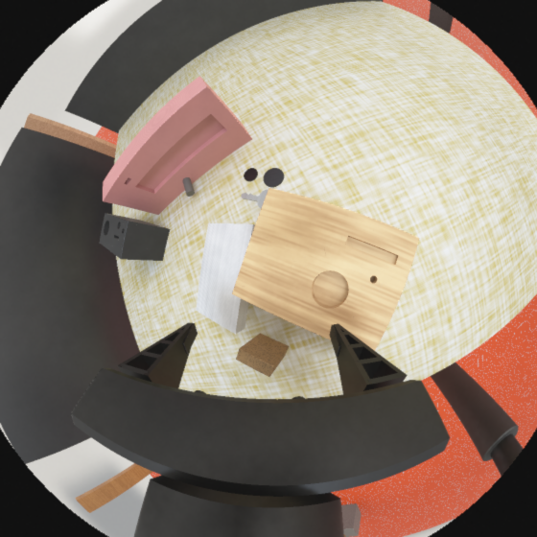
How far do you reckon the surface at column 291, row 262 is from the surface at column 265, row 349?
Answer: about 3.6 in
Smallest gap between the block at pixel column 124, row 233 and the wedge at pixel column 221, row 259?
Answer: about 3.0 in
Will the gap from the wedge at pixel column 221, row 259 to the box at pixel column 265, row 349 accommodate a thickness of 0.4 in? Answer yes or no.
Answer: yes
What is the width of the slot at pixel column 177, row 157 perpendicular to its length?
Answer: about 1.4 in
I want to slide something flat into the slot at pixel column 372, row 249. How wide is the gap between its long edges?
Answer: about 0.3 in
